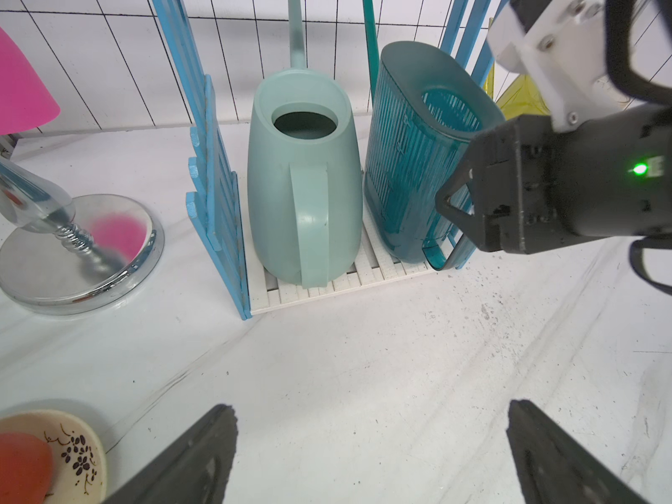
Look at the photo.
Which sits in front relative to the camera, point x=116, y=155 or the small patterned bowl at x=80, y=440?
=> the small patterned bowl at x=80, y=440
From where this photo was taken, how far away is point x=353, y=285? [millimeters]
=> around 334 mm
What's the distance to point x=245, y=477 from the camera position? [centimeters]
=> around 25.2 cm
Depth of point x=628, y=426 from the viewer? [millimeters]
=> around 292 mm
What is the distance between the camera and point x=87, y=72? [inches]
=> around 16.8 in
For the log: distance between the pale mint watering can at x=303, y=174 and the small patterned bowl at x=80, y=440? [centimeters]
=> around 27.6 cm
